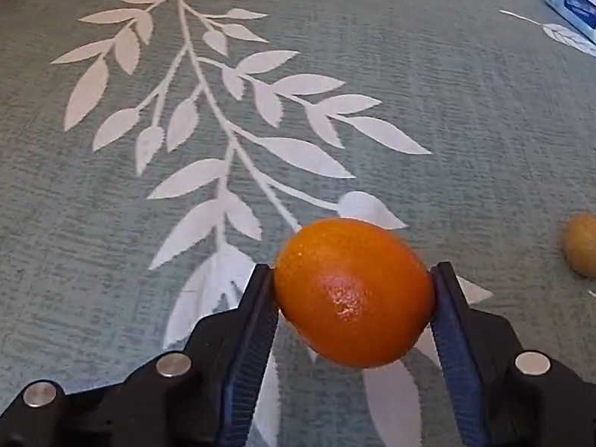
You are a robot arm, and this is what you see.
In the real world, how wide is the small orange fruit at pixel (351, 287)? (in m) 0.040 m
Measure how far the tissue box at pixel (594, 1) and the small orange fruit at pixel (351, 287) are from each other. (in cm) 35.3 cm
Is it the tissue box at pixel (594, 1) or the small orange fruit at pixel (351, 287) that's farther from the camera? the tissue box
